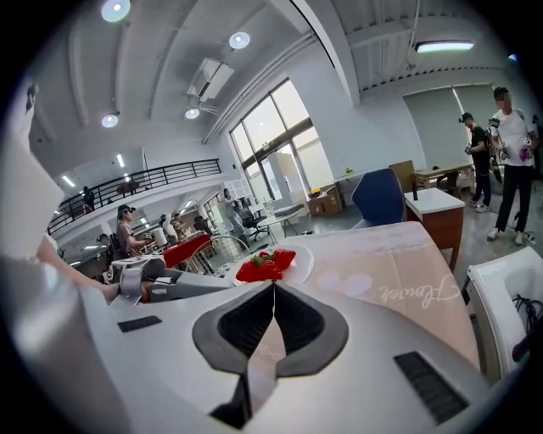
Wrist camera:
1. between the point at (170, 204) and the point at (166, 294) which is further from camera
point at (170, 204)
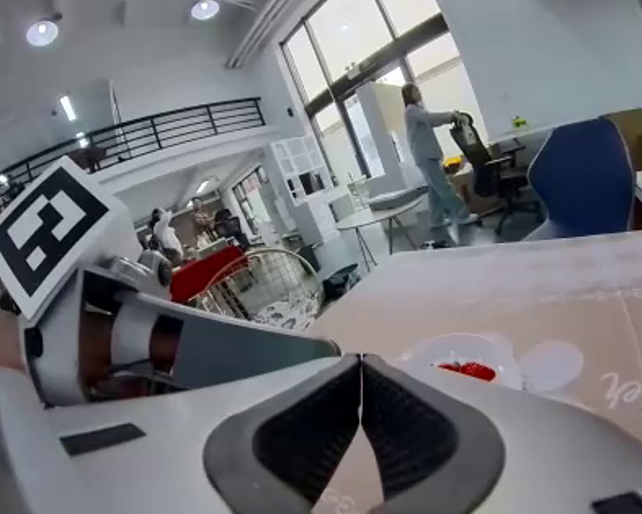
2. between the point at (575, 225) and the point at (404, 80) which is further from camera
point at (404, 80)
